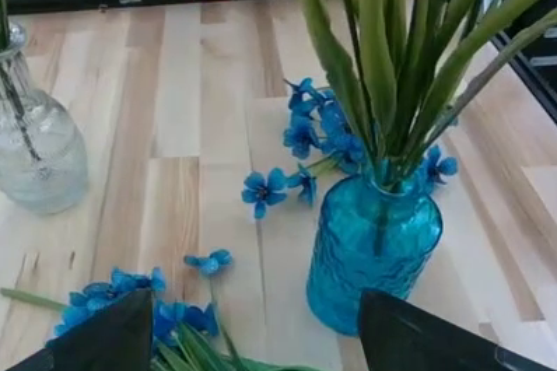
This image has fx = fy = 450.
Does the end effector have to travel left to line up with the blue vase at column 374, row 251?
No.
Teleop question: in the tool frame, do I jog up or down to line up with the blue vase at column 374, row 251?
Down.
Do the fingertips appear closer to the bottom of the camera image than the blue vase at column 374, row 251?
Yes.
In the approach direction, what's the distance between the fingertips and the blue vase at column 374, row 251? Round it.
11 centimeters.
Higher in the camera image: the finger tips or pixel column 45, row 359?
The finger tips.
